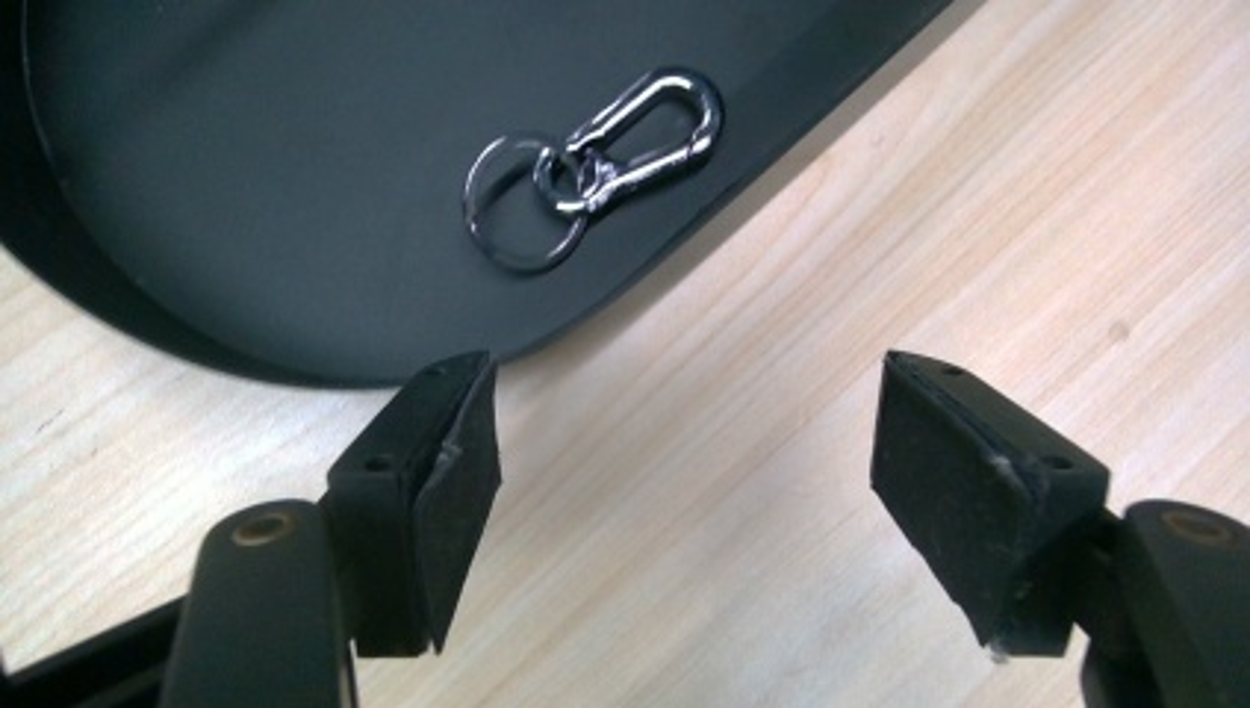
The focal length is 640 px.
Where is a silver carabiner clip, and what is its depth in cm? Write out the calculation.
Pixel: (605, 181)
Edge pixels: (473, 240), (700, 77)
Span in pixels = √((700 − 473)² + (240 − 77)²) = 279 px
Actual span ≈ 6.8 cm
Depth = focal length × actual span ÷ span in pixels = 640 × 6.8 ÷ 279 = 15.6 cm
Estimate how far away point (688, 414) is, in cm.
15.6
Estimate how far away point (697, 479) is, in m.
0.156
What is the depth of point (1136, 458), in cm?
17.4
